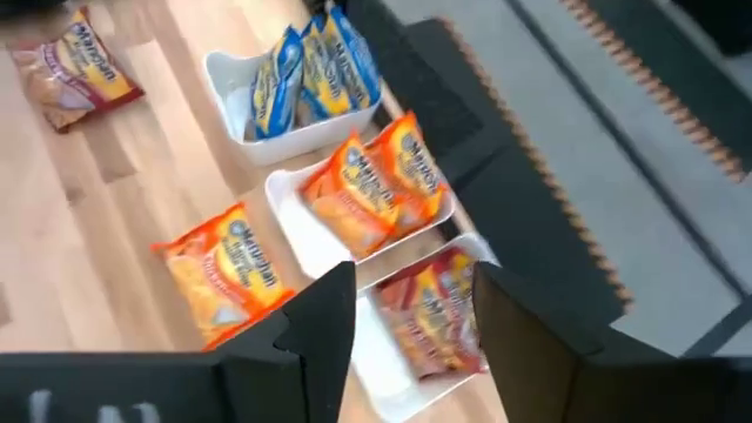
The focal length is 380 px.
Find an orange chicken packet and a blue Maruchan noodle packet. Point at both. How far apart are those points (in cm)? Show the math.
Orange chicken packet: at (397, 152), depth ≈ 46.5 cm
Blue Maruchan noodle packet: at (275, 87), depth ≈ 43.7 cm
Offset across the image ≈ 15.9 cm
Depth offset = 46.5 - 43.7 = 2.8 cm
Straight-line distance = √(offset across the image² + depth offset²) = √(15.9² + 2.8²) = 16.1 cm
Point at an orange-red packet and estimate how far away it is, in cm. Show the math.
Position in the image: (233, 289)
Edge pixels: (184, 295), (262, 251)
Size in the image = √((262 - 184)² + (295 - 251)²) = 90 px
Physical size ≈ 9.7 cm
Distance from the camera = focal length · physical size / size in the image = 380 · 9.7 / 90 = 41.0 cm
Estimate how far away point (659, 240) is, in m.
1.592
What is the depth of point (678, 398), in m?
0.041
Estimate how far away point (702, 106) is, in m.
1.868
